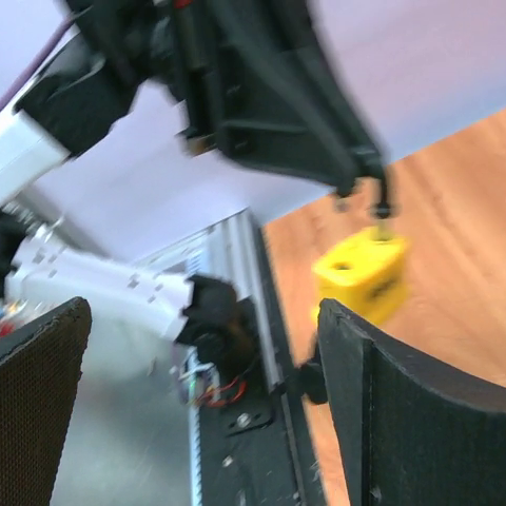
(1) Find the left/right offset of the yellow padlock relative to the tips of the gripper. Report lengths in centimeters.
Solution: 6.3 cm right.
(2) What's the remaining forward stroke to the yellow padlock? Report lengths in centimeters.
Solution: 3.5 cm.
